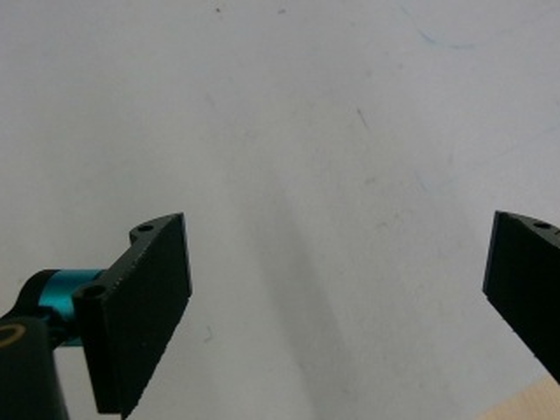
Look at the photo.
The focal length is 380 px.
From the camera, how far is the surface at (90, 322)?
6.4 centimetres.
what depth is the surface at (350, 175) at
22.9 centimetres.
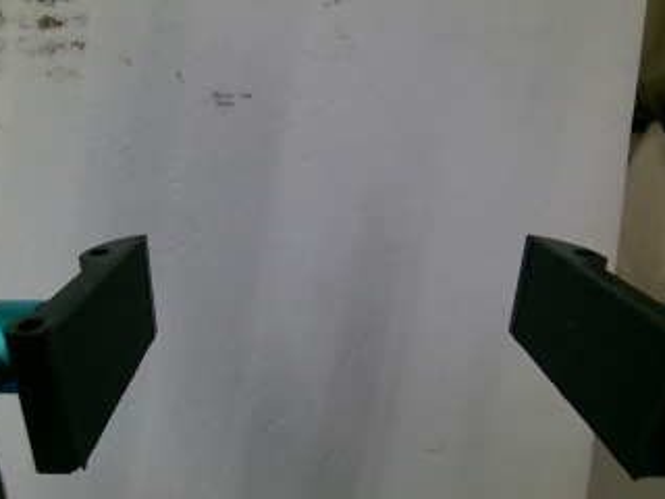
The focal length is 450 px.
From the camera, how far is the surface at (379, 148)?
18.4 centimetres.
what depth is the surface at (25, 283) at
17.9 centimetres.
